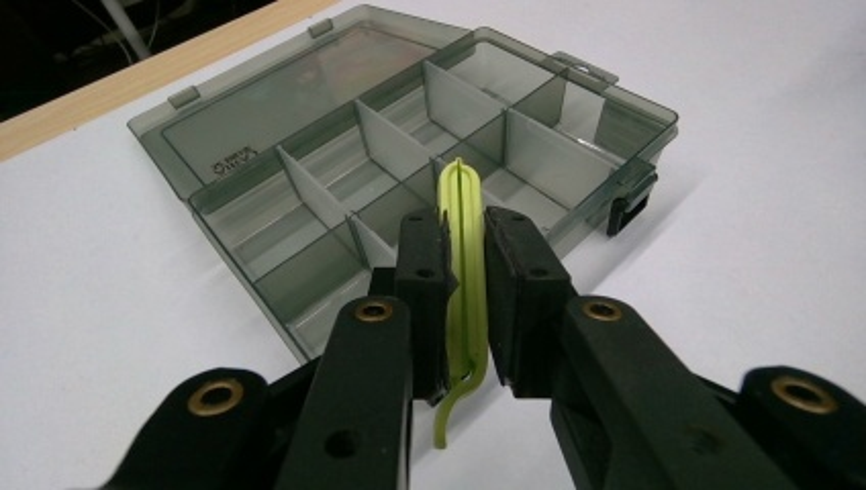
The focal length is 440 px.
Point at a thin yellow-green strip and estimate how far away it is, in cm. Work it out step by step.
Pixel: (464, 266)
Opposite edges: (460, 399), (464, 162)
Apparent span = √((464 − 460)² + (399 − 162)²) = 237 px
Real span ≈ 5.1 cm
Distance = focal length × real span / apparent span = 440 × 5.1 / 237 = 9.5 cm
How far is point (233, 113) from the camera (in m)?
0.293
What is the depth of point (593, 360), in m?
0.062
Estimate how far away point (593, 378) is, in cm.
6.2
